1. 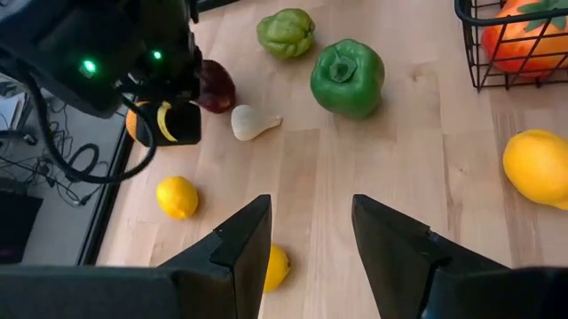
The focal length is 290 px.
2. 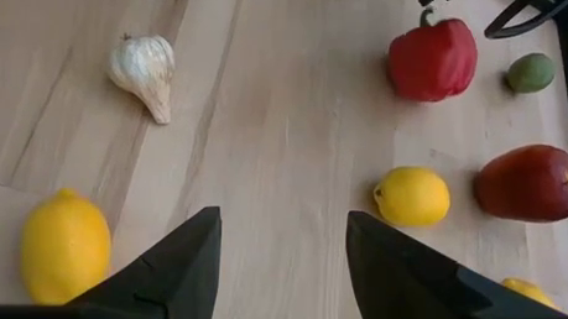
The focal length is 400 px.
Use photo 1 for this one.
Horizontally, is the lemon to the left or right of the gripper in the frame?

Right.

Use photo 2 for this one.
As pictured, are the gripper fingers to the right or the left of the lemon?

Right.

